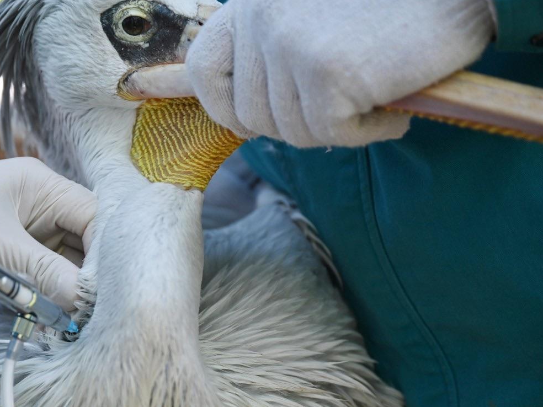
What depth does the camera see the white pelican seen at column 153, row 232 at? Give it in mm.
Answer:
I'd estimate 526 millimeters.
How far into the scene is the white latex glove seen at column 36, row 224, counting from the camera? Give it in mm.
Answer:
I'd say 562 millimeters.
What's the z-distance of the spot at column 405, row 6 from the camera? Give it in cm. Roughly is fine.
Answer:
About 46 centimeters from the camera.
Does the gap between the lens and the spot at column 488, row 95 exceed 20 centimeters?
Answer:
yes
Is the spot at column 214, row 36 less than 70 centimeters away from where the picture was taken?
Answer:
yes
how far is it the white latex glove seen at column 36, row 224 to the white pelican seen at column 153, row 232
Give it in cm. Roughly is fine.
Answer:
They're about 7 centimeters apart.
